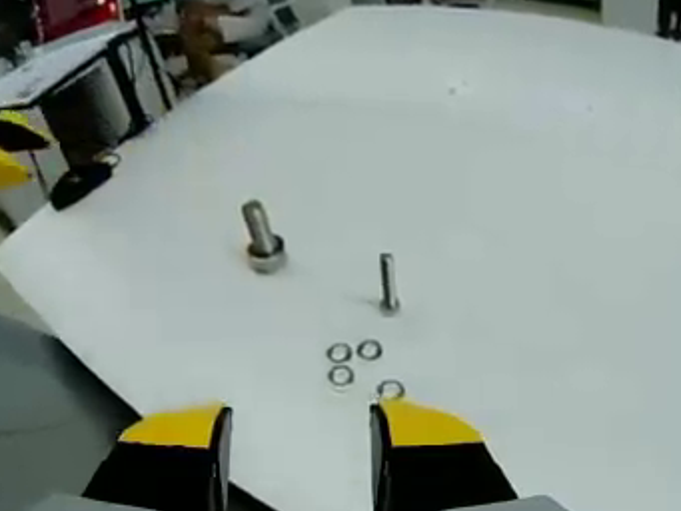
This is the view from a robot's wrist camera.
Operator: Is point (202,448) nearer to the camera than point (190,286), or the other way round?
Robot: point (202,448)
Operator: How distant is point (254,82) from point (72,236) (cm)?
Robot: 46.6
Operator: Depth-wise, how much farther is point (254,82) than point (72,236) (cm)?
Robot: 28.3
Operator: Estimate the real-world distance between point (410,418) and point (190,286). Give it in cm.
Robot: 33.1
